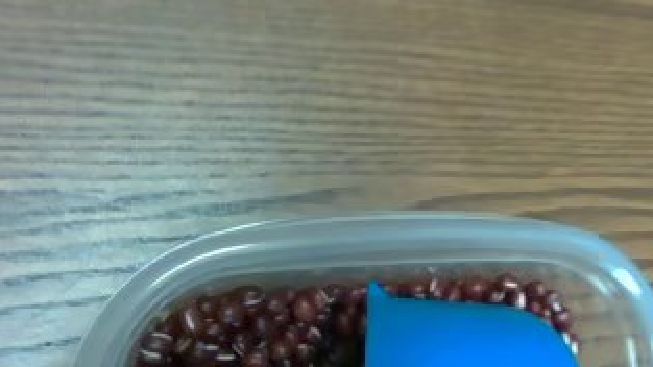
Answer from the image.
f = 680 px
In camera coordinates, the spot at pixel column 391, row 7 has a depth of 0.268 m.
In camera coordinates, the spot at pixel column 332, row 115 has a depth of 0.252 m.
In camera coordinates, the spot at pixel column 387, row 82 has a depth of 0.260 m.
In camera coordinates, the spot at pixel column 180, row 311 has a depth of 0.177 m.
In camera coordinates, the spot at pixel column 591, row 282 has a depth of 0.189 m.
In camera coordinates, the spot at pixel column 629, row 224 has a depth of 0.275 m.
